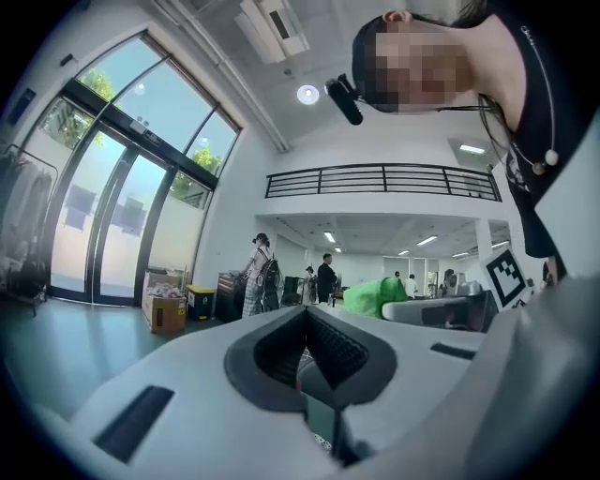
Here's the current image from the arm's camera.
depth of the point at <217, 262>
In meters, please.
2.519 meters.
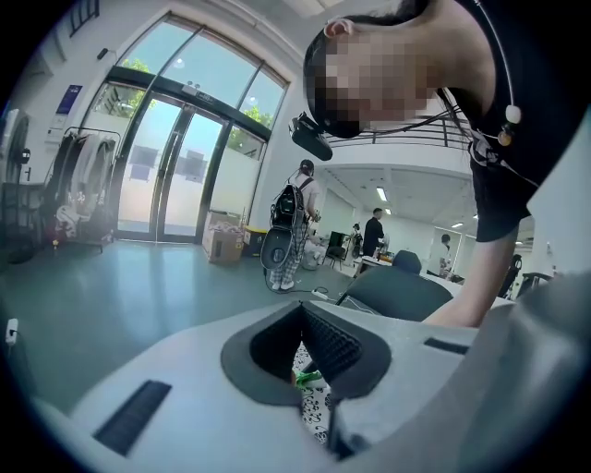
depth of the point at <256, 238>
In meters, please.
2.417 meters.
